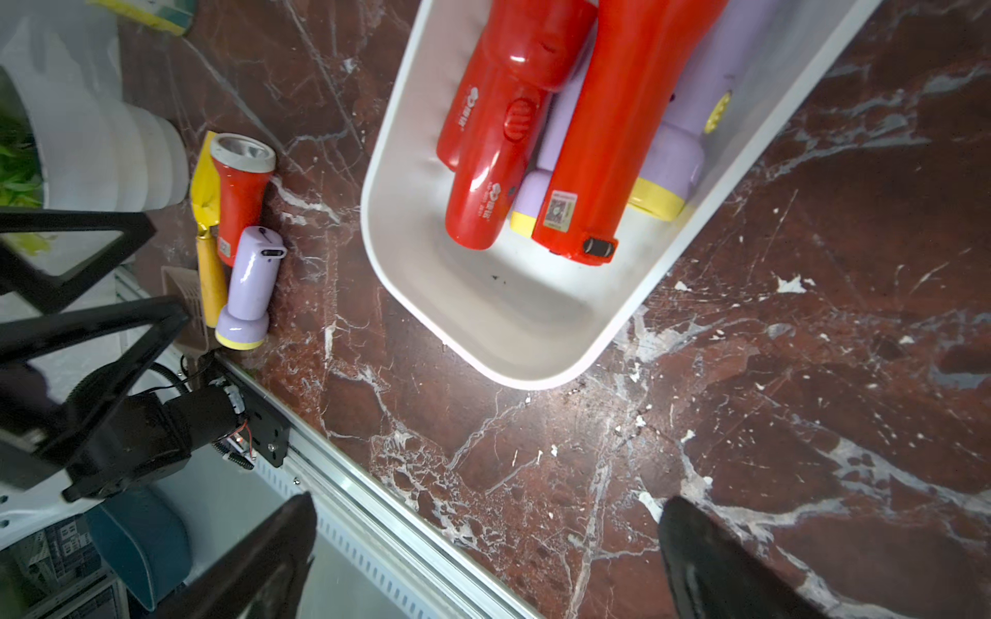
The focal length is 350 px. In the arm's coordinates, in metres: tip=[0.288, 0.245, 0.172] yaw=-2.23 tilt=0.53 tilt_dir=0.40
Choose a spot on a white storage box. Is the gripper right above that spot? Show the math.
White storage box: pixel (528, 312)
Where the gripper would land: (571, 379)
Gap right in the image ≈ -0.046 m
Gap up in the image ≈ 0.016 m
Image right, in the arm's axes = (cos(yaw), sin(yaw)) = (cos(-2.23), sin(-2.23)) = (-0.612, -0.790)
Image up, in the arm's axes = (-sin(yaw), cos(yaw)) = (0.790, -0.612)
Move = gap right × image right + gap up × image up = -0.046 × (-0.612, -0.790) + 0.016 × (0.790, -0.612) = (0.041, 0.027) m
Goal = tip + move = (0.288, 0.245) + (0.041, 0.027) = (0.329, 0.272) m
Length of the move = √(0.041² + 0.027²) = 0.049 m
Lined up (within 0.02 m)? 0.049 ≥ 0.02, so no
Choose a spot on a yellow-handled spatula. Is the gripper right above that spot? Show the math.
Yellow-handled spatula: pixel (204, 188)
Where the gripper would land: (571, 379)
Gap right in the image ≈ -0.387 m
Gap up in the image ≈ 0.108 m
Image right, in the arm's axes = (cos(yaw), sin(yaw)) = (cos(-2.23), sin(-2.23)) = (-0.612, -0.790)
Image up, in the arm's axes = (-sin(yaw), cos(yaw)) = (0.790, -0.612)
Move = gap right × image right + gap up × image up = -0.387 × (-0.612, -0.790) + 0.108 × (0.790, -0.612) = (0.322, 0.240) m
Goal = tip + move = (0.288, 0.245) + (0.322, 0.240) = (0.610, 0.485) m
Length of the move = √(0.322² + 0.240²) = 0.402 m
Lined up (within 0.02 m)? 0.402 ≥ 0.02, so no
